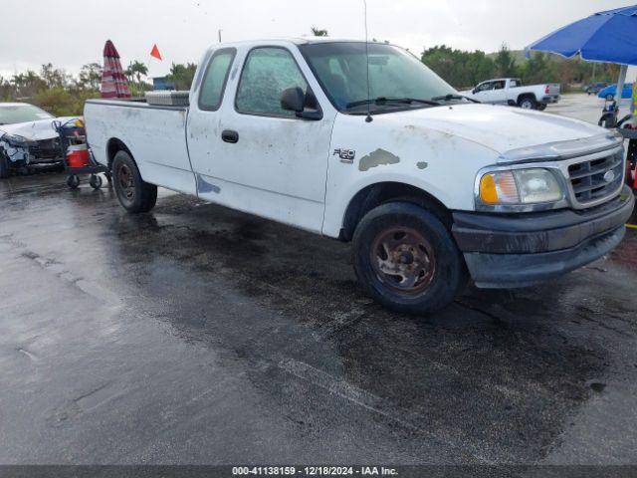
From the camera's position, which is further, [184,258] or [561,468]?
[184,258]

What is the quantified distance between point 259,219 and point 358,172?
300 centimetres

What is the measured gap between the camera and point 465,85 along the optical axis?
48344mm

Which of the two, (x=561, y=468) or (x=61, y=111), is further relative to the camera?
(x=61, y=111)

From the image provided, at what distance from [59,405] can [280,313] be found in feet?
5.20

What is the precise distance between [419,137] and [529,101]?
2707 centimetres

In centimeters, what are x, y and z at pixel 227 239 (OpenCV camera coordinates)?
(-102, 1, 574)

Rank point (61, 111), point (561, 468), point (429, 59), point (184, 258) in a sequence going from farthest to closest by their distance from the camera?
point (429, 59) > point (61, 111) > point (184, 258) > point (561, 468)

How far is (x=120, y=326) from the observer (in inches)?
147

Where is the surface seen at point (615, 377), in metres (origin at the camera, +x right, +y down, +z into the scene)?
(1.68, 0.79, 2.90)

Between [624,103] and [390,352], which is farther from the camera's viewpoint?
[624,103]

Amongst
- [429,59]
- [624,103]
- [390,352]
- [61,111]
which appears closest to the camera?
[390,352]

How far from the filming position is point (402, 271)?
370 centimetres

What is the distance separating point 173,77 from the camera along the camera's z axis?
33656 mm

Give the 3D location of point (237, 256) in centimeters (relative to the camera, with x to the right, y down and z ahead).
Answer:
(-82, 18, 518)

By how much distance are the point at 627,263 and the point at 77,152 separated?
810 cm

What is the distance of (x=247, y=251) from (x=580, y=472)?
3726 millimetres

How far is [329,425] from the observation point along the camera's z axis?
2566 millimetres

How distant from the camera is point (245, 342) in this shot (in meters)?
3.43

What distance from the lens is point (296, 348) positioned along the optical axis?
3.33 m

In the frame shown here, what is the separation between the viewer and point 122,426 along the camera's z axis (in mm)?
2602

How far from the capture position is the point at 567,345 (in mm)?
3270

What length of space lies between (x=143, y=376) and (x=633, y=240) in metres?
5.04
